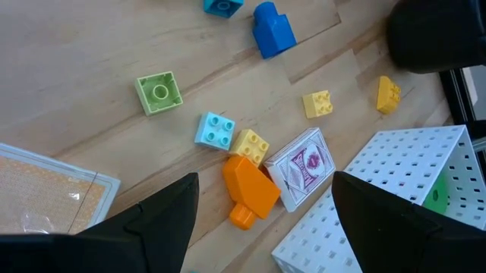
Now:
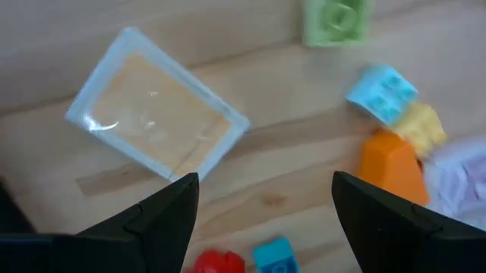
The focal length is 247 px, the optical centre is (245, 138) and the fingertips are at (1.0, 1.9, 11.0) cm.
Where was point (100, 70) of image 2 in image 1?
out of view
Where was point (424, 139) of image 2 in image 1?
[256, 151]
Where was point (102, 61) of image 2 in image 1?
out of view
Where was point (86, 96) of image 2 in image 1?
out of view
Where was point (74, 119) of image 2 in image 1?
out of view
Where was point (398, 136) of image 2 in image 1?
[238, 155]
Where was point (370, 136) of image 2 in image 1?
[224, 162]
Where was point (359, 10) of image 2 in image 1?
[171, 84]
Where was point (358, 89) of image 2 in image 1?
[199, 133]
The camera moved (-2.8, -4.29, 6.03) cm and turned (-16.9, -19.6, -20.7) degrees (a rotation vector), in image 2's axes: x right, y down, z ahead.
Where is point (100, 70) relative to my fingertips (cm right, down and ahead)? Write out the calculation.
Same point in image 1: out of view, so can't triangulate
Depth ≈ 14.0 cm
Right of the camera = (x - centre x) * depth / focal length = (100 - 245) * 14.0 / 247 = -8.2 cm
Down from the camera = (y - centre y) * depth / focal length = (70 - 138) * 14.0 / 247 = -3.9 cm
From the fingertips = (right, down, depth) - fingertips = (-8.2, -3.9, 14.0) - (1.0, 1.9, 11.0) = (-9.2, -5.8, 3.0) cm
If I closed now, would that point be between the fingertips? no
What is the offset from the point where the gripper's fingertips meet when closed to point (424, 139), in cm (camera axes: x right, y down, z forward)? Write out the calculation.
Same point in image 1: (256, 151)
Lens distortion: small
Without the rotation = (256, 151) rotated by (16.9, 19.6, 20.7) degrees = (354, 96)
Parallax in x = 354 - 424 = -70 px
Pixels from centre = 354 - 245 = 109 px
Depth = (focal length * move right - pixels from centre * move ahead) / parallax = (247 * (-2.8) - 109 * 6.03) / (-70) = (-691.6 - 657.27) / (-70) = -1348.87 / (-70) = 19.3 cm
Right of the camera ≈ 14.2 cm
Down from the camera ≈ 0.0 cm
From the fingertips = (right, down, depth) - fingertips = (14.2, 0.0, 19.3) - (1.0, 1.9, 11.0) = (13.2, -1.9, 8.3) cm
If I closed now, would that point be between the fingertips? no
